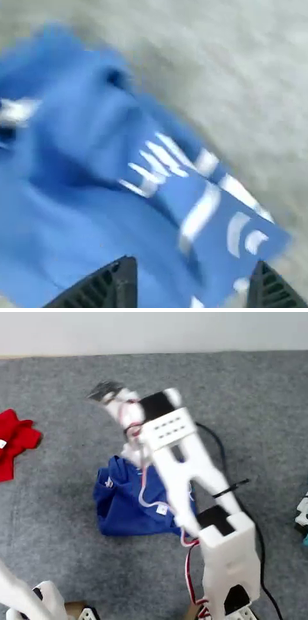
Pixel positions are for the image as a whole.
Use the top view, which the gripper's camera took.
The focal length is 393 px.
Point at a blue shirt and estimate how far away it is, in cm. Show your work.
Location: (78, 197)
Edge pixels: (8, 297), (169, 112)
Size in the image = sqrt((169 - 8)**2 + (297 - 112)**2) = 245 px
True size ~ 12.5 cm
Distance = focal length * true size / size in the image = 393 * 12.5 / 245 = 20.1 cm
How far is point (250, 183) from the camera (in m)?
0.205
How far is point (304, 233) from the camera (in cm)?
21.6
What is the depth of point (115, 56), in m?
0.182
